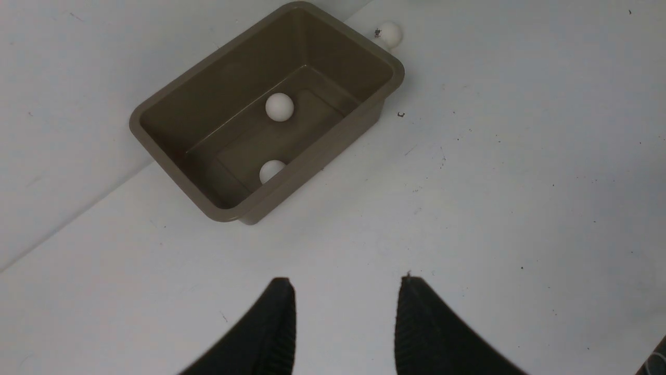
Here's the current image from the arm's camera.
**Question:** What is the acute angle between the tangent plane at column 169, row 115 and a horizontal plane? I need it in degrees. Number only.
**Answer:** 83

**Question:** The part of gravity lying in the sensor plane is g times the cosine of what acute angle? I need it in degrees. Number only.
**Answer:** 58

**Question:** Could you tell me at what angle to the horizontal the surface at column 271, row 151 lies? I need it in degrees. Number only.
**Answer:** 0

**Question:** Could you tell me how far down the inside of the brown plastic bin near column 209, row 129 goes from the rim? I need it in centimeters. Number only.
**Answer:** 9

